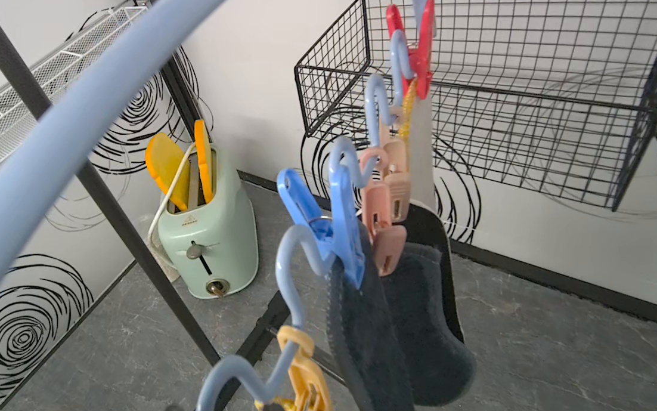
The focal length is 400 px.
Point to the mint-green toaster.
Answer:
[214,234]

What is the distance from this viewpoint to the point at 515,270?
2.189ft

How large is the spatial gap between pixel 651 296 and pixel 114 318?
0.79 meters

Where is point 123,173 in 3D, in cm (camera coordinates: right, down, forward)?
(-43.5, -6.3, 77.2)

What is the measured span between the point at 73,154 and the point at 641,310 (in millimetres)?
704

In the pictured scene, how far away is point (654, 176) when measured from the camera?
0.54 metres

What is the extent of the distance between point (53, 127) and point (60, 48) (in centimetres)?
72.6

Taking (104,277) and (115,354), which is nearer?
(115,354)

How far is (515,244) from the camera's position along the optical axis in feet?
2.24

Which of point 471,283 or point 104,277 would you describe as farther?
point 104,277

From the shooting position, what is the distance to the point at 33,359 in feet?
2.27

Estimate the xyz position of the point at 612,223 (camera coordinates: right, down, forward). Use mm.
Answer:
(330, 19, 598)

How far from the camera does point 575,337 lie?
0.58 metres

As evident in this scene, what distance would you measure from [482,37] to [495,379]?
0.37 metres

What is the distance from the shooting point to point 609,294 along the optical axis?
24.98 inches

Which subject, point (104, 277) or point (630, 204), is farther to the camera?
point (104, 277)

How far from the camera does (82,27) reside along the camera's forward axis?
62.3 cm

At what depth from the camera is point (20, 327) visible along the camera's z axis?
2.148 feet
